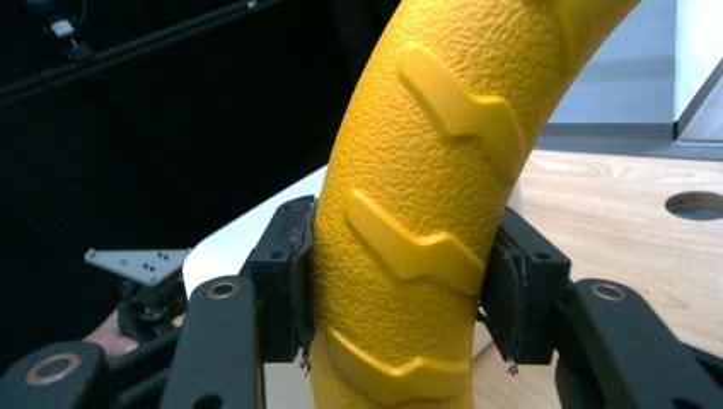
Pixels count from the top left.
**Question:** If you measured from the camera, would the point at (x=162, y=331) or the point at (x=423, y=70) be closer?
**Answer:** the point at (x=423, y=70)

**Question:** How long would a straight line from the point at (x=561, y=236) to the point at (x=573, y=200) be in centimetres?
**Answer:** 6.4 centimetres

**Question:** the depth at the point at (x=573, y=200) in centimetres?
**Answer:** 42.7 centimetres

**Question:** Can you tell how far the point at (x=55, y=225) is from the camera in centimetres?
**Answer:** 109.1 centimetres

